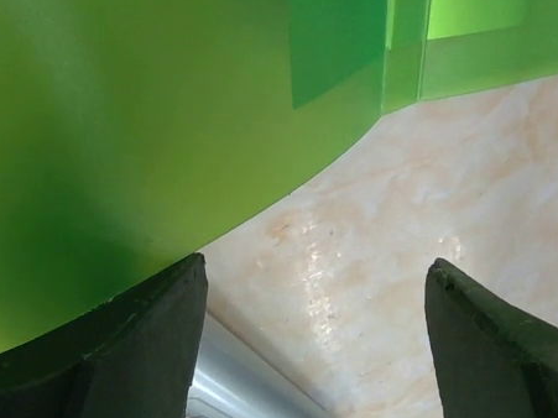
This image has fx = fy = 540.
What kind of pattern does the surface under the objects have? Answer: It has a marble-like pattern of soft, uneven patches and veins.
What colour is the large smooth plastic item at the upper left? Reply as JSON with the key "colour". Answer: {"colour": "green"}
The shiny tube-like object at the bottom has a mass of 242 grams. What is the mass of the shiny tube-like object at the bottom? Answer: Its mass is 242 grams.
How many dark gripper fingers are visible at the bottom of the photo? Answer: Two dark gripper fingers are visible.
Not the pixel distance, the real one: how far is the silver cylinder located at (x=259, y=408) from the spot at pixel (x=126, y=77) (cm)? Just the number. Answer: 13.4
